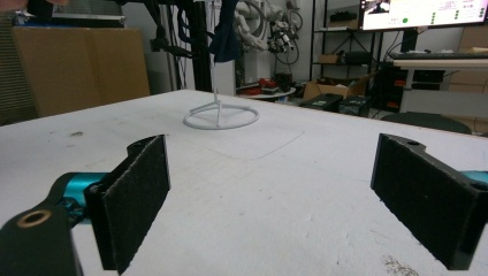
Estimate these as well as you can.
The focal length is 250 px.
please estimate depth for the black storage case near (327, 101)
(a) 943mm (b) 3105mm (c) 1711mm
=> c
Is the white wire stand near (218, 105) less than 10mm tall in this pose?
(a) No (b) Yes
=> a
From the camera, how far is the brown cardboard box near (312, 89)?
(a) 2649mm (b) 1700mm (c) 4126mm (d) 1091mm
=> a
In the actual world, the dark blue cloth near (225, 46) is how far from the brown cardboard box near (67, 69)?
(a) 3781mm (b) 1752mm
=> b
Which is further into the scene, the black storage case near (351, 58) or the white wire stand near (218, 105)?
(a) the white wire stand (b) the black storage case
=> b
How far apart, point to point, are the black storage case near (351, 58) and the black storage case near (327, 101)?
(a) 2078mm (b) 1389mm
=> b
